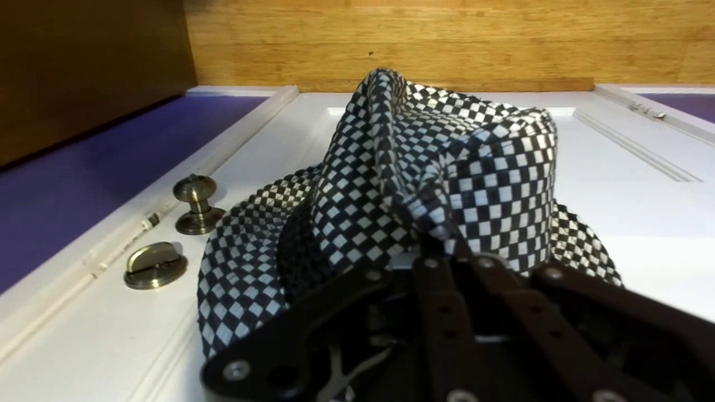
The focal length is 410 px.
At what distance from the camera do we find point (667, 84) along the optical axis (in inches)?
51.19

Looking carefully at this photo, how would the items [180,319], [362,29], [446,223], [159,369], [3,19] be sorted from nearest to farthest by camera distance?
[446,223] → [159,369] → [180,319] → [3,19] → [362,29]

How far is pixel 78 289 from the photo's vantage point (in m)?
0.421

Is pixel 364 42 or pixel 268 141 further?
pixel 364 42

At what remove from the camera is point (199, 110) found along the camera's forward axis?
3.744 feet

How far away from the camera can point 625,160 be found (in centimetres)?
74.3

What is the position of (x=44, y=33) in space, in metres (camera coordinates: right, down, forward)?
(-0.602, -0.325, 0.781)

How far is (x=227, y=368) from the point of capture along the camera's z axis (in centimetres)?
8.5

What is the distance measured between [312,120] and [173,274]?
2.237ft

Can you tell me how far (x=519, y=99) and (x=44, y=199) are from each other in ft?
3.924

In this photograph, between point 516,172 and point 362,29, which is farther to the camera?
point 362,29

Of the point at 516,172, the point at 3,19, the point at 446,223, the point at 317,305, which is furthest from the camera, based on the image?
the point at 3,19

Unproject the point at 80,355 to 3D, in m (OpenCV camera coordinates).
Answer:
(-0.237, 0.129, 0.346)

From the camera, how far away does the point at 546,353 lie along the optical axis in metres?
0.082

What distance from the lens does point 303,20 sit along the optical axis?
4.224 feet

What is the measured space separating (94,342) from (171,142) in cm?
59.3

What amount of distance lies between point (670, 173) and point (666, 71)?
85.2 cm

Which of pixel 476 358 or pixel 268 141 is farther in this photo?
pixel 268 141

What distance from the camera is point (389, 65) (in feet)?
4.380

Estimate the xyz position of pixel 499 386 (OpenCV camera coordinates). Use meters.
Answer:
(0.028, 0.037, 0.082)

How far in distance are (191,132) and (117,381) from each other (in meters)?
0.715

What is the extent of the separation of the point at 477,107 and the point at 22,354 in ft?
1.376

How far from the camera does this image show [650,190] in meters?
0.625
